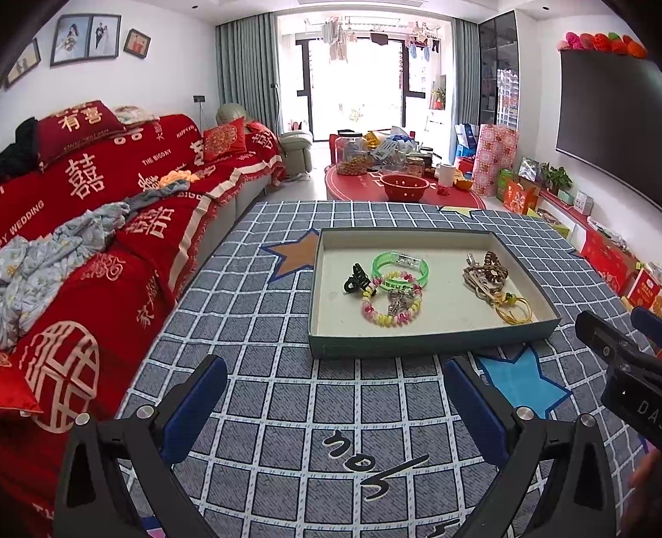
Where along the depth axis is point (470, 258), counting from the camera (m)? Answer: 0.36 metres
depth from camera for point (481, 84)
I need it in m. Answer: 2.31 metres
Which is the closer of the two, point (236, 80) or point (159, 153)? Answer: Point (159, 153)
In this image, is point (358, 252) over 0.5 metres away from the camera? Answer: No
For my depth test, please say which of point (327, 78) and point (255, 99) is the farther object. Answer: Point (327, 78)
